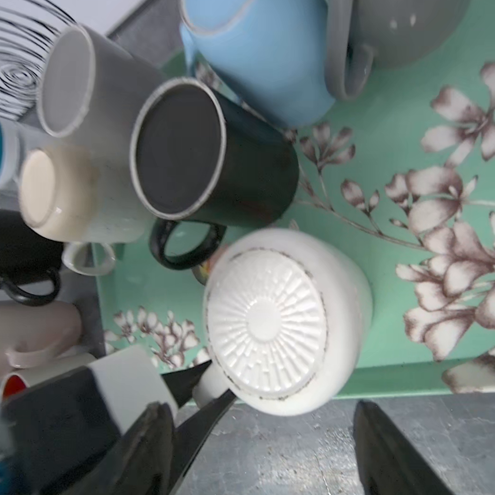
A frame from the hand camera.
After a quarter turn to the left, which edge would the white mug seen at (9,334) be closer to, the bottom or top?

bottom

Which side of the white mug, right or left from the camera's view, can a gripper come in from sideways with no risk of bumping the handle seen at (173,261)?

left

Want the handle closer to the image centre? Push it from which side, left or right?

left

